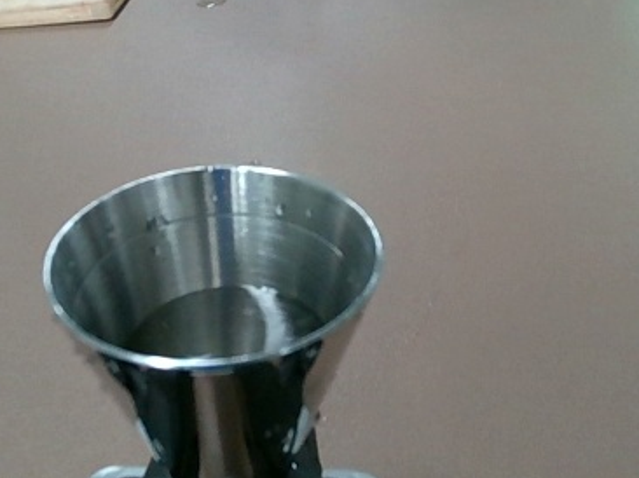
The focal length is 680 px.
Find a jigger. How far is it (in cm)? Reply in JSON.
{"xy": [215, 285], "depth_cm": 12.6}
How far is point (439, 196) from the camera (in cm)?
31.8
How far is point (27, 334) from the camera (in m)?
0.254
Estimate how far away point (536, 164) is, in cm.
33.5
